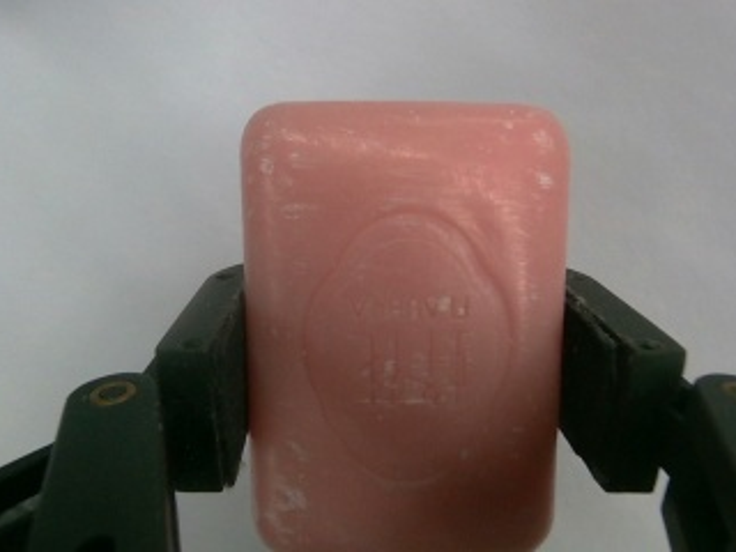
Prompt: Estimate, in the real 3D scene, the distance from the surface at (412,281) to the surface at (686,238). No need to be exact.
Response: 105 mm

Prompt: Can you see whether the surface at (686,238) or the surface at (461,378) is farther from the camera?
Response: The surface at (686,238)

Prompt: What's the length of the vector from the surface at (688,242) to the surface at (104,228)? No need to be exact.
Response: 171 mm

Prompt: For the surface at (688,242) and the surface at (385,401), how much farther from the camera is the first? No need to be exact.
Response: 62 mm

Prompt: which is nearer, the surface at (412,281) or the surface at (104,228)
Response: The surface at (412,281)

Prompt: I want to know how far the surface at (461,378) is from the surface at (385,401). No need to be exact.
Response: 13 mm

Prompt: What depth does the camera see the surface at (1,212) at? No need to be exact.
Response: 151 mm

